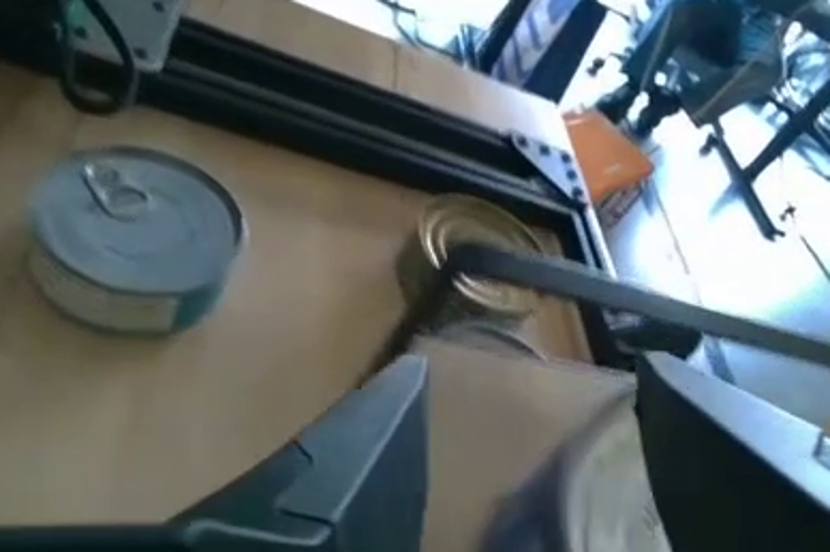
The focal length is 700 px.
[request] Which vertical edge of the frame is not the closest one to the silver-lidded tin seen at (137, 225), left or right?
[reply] Right
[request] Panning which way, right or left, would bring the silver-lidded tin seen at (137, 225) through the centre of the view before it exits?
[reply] Left
